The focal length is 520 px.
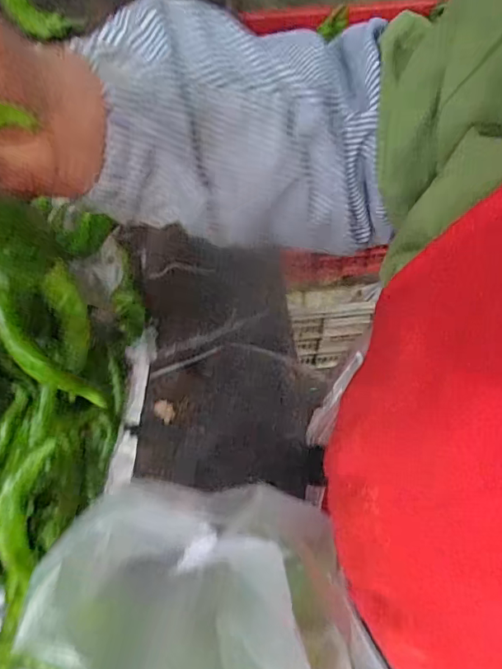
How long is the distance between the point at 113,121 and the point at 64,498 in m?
0.309

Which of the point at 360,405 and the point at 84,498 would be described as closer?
the point at 360,405

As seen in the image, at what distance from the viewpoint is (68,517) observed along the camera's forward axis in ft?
1.383

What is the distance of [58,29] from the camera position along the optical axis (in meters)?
0.728

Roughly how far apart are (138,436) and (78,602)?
0.272m

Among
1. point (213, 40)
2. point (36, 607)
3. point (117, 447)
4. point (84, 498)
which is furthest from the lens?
point (117, 447)

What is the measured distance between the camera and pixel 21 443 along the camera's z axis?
0.386 meters

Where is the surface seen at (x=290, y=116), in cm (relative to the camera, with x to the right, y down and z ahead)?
(2.2, -11.2, 27.9)

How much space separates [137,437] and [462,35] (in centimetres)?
41.4

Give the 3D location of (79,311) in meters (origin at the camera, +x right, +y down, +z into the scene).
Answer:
(-0.147, -0.017, 0.469)

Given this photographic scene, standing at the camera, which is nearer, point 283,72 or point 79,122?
point 79,122

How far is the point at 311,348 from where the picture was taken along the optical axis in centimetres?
52.4

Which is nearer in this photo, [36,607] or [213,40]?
[36,607]

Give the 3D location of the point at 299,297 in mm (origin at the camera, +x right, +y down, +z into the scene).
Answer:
(51, -35, 527)

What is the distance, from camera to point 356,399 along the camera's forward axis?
0.294 metres

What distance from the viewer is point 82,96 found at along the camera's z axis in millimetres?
229

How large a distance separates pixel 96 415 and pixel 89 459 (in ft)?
0.127

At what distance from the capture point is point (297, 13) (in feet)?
3.395

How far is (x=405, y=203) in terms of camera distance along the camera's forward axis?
0.301 meters

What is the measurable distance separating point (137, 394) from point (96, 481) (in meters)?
0.100

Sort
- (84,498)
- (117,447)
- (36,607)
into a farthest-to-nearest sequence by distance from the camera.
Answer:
(117,447)
(84,498)
(36,607)

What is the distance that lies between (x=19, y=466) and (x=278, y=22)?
0.971 m

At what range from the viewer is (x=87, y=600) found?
0.239 meters
